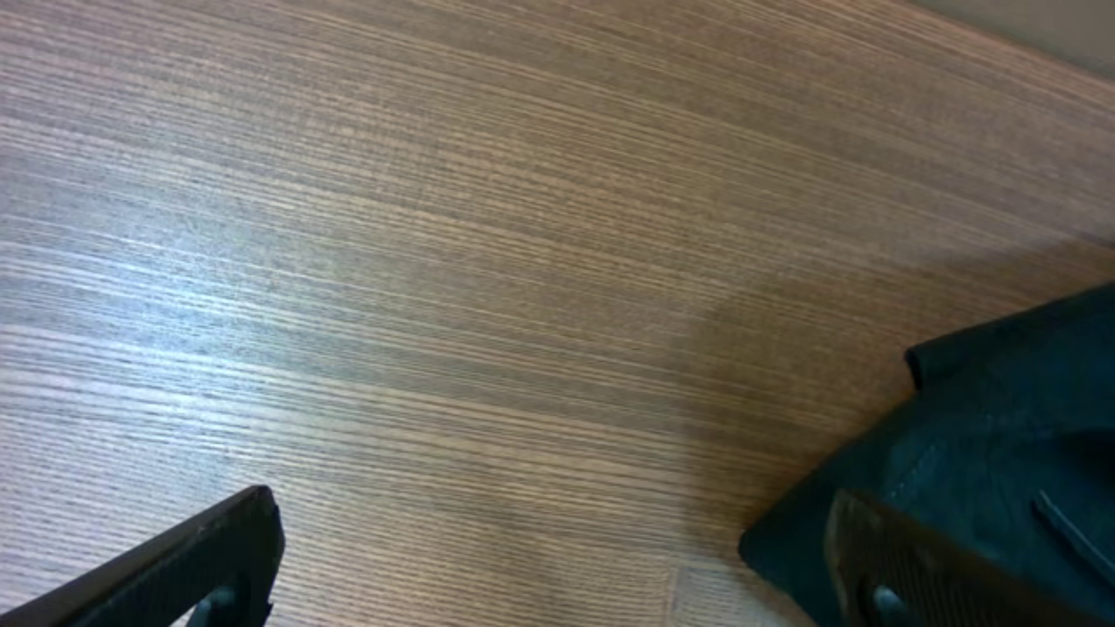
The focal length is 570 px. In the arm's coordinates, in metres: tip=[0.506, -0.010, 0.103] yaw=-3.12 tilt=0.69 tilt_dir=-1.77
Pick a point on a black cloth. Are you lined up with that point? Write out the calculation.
Black cloth: pixel (988, 458)
Spot straight below the gripper: (500, 473)
Error right in the picture: about 0.185 m
Error up in the picture: about 0.005 m
Picture right, in the arm's axes = (cos(yaw), sin(yaw)) = (cos(-3.12), sin(-3.12)) = (-1.000, -0.022)
Picture up, in the arm's axes = (-sin(yaw), cos(yaw)) = (0.022, -1.000)
Move = error right * picture right + error up * picture up = 0.185 * (-1.000, -0.022) + 0.005 * (0.022, -1.000) = (-0.185, -0.009) m
Target = tip + move = (0.506, -0.010) + (-0.185, -0.009) = (0.321, -0.019) m
Distance to move = sqrt((-0.185)^2 + (-0.009)^2) = 0.185 m
Lined up (within 0.02 m)? 0.185 >= 0.02, so no
